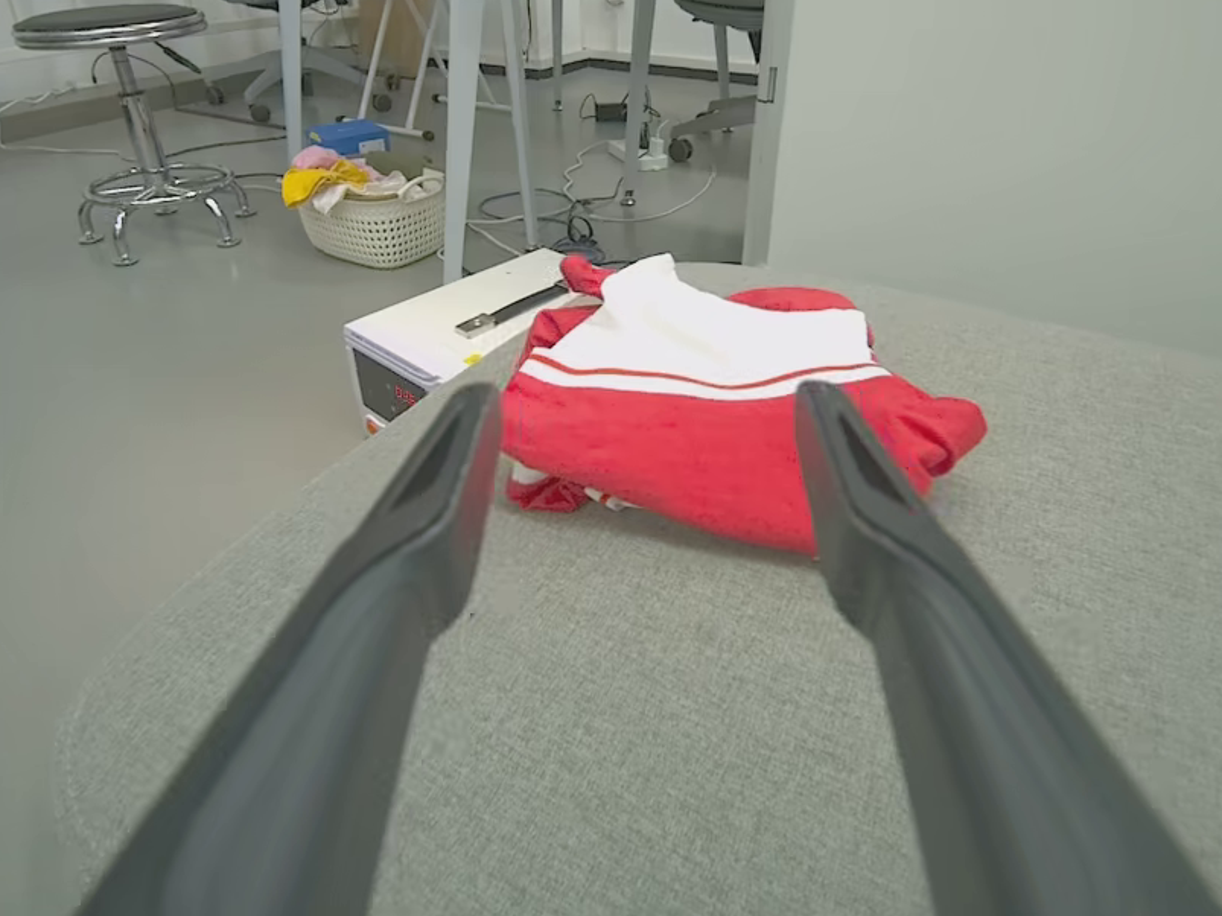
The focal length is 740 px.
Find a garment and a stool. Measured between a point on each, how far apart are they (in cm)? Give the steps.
Garment: at (647, 402), depth ≈ 30.9 cm
Stool: at (166, 181), depth ≈ 155.4 cm
Gap in the image plane ≈ 103.9 cm
Depth gap = 155.4 - 30.9 = 124.5 cm
Straight-line distance = √(gap in the image plane² + depth gap²) = √(103.9² + 124.5²) = 162.2 cm
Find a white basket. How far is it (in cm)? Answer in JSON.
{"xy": [376, 232], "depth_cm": 137.0}
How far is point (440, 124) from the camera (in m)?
2.468
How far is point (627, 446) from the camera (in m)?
0.293
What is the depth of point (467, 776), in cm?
22.6
